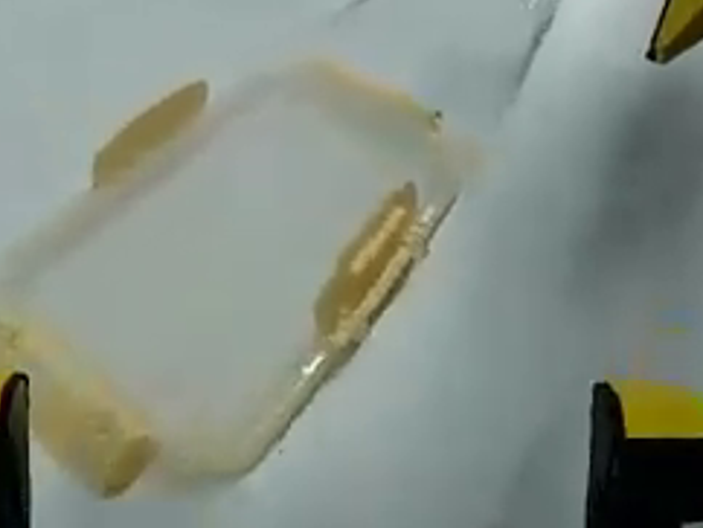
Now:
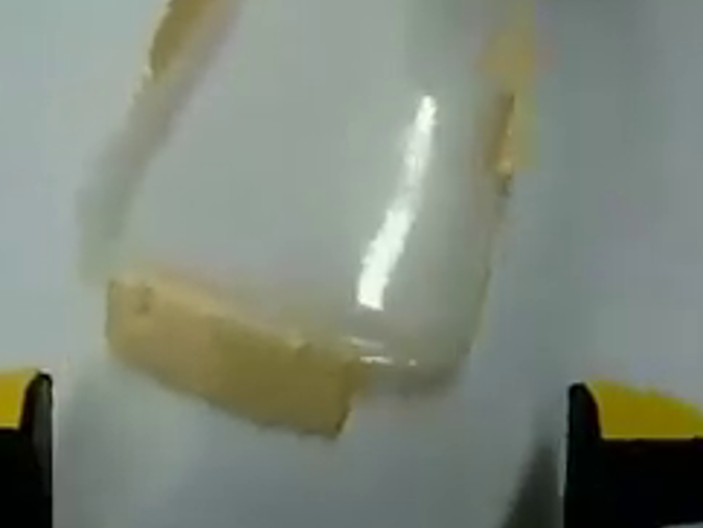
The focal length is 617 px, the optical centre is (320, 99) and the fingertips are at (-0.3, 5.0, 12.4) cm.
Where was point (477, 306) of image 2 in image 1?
[283, 430]
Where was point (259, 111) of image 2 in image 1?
[173, 236]
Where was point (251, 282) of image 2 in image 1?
[110, 356]
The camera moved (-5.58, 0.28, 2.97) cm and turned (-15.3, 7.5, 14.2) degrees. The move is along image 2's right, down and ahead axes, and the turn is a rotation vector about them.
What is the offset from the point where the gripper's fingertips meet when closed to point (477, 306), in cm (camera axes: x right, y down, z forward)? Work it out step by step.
In image 1: (283, 430)
Lens distortion: large, but it mostly cancels out here
Without the rotation = (283, 430) rotated by (15.3, -7.5, -14.2) degrees = (265, 252)
Disparity in x = 265 - 477 = -212 px
Pixels from centre = 265 - 320 = -55 px
Depth = (focal length * move right - pixels from centre * move ahead) / disparity = (617 * (-5.58) - (-55) * 2.97) / (-212) = (-3442.86 - (-163.35)) / (-212) = -3279.51 / (-212) = 15.5 cm
Right of the camera ~ 4.2 cm
Down from the camera ~ 5.5 cm
Offset = (right, down, depth) - fingertips = (4.2, 5.5, 15.5) - (-0.3, 5.0, 12.4) = (4.5, 0.5, 3.1) cm
Between the fingers? no
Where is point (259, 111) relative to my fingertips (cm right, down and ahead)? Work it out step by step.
In image 1: (173, 236)
Lens distortion: small
Without the rotation = (173, 236) rotated by (15.3, -7.5, -14.2) degrees = (109, 114)
Disparity in x = 109 - 259 = -150 px
Pixels from centre = 109 - 320 = -211 px
Depth = (focal length * move right - pixels from centre * move ahead) / disparity = (617 * (-5.58) - (-211) * 2.97) / (-150) = (-3442.86 - (-626.67)) / (-150) = -2816.19 / (-150) = 18.8 cm
Right of the camera = (x - centre x) * depth / focal length = (259 - 320) * 18.8 / 617 = -1.9 cm
Down from the camera = (y - centre y) * depth / focal length = (111 - 99) * 18.8 / 617 = 0.4 cm
Offset = (right, down, depth) - fingertips = (-1.9, 0.4, 18.8) - (-0.3, 5.0, 12.4) = (-1.6, -4.6, 6.4) cm
Between the fingers? no
